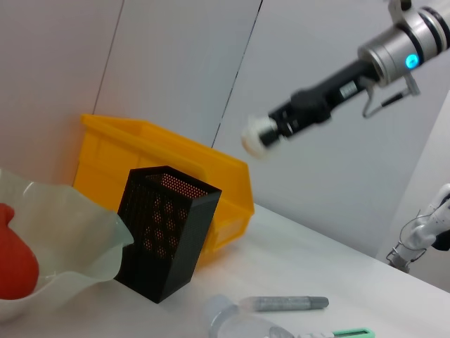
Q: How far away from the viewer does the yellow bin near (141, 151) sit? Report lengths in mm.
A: 507 millimetres
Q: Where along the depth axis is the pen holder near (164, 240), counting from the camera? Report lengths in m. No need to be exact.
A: 0.40 metres
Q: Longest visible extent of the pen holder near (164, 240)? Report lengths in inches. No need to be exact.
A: 5 inches
